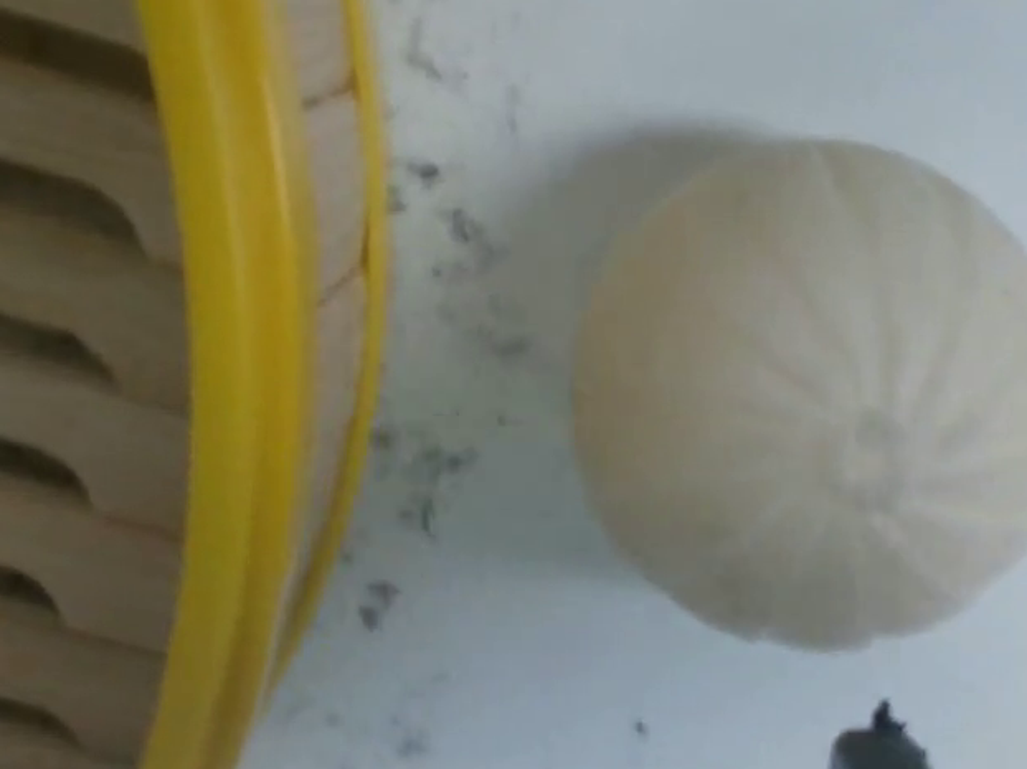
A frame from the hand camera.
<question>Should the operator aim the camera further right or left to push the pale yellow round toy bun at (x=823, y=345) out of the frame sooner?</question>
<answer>Left</answer>
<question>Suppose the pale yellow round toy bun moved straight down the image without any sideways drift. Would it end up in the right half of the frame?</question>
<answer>Yes</answer>
